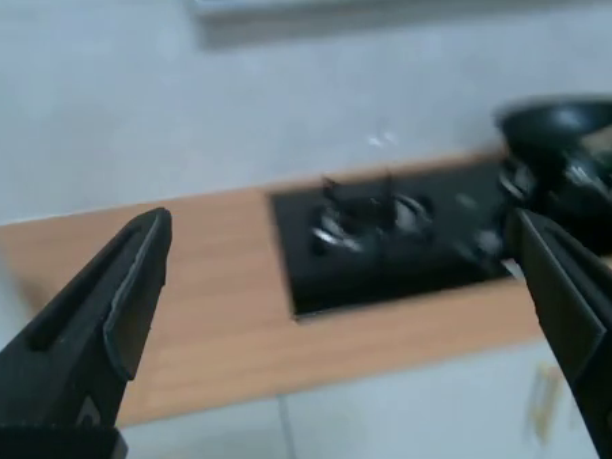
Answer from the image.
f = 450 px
The distance between the lens and pixel column 533, row 76 is 1013 mm.
Comparing pixel column 444, row 383 and pixel column 126, row 113, the more distant object is pixel column 126, row 113.
The picture puts pixel column 562, row 6 at a depth of 934 mm.
Comparing how far pixel column 411, row 75 and pixel column 339, row 413 are from the camera, the farther is pixel column 411, row 75.
